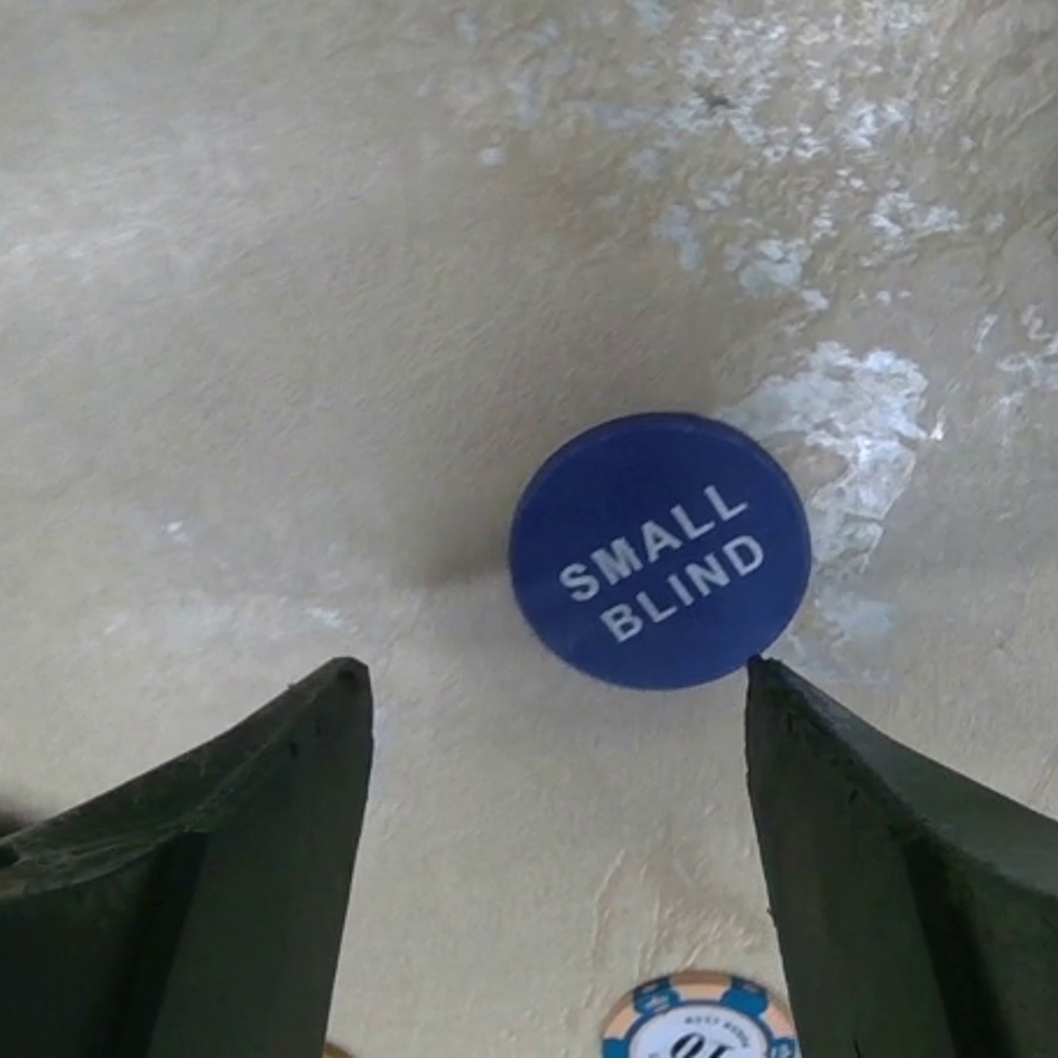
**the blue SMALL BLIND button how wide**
4.6cm

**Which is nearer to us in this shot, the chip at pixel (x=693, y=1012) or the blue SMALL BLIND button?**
the blue SMALL BLIND button

